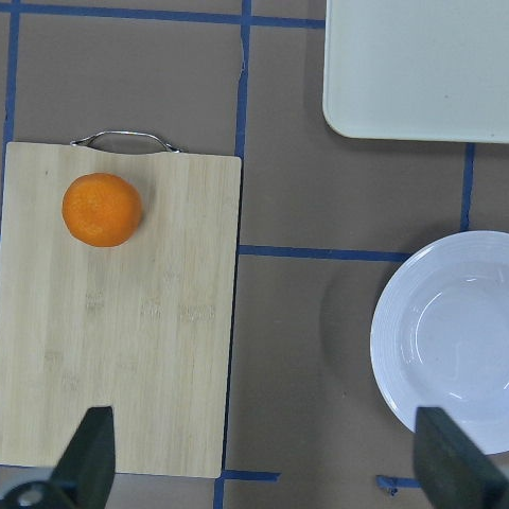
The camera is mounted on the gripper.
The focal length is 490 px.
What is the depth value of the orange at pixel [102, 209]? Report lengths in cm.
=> 44.2 cm
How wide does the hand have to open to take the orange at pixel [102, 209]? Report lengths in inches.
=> 2.9 in
